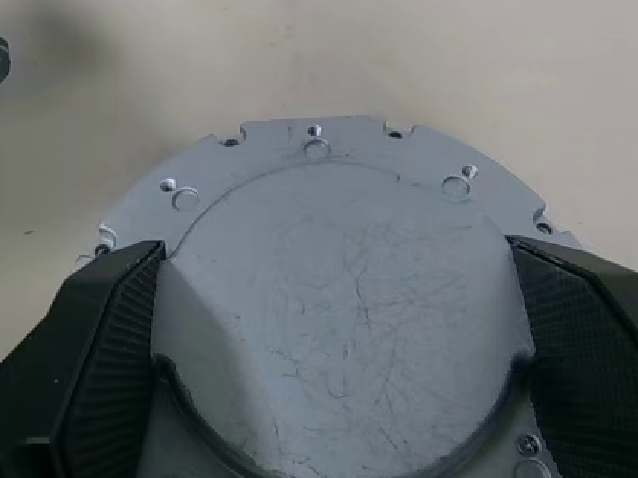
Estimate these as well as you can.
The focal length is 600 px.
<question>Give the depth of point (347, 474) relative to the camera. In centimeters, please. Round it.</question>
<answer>Depth: 8 centimeters.</answer>
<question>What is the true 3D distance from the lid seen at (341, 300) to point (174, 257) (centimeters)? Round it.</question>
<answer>Around 3 centimeters, point to point.</answer>
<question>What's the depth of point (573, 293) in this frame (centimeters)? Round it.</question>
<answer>Close to 8 centimeters.</answer>
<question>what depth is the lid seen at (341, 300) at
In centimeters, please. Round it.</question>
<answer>Approximately 9 centimeters.</answer>
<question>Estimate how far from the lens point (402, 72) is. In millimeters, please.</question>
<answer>Maybe 166 millimeters.</answer>
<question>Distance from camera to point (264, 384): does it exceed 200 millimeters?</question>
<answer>No.</answer>
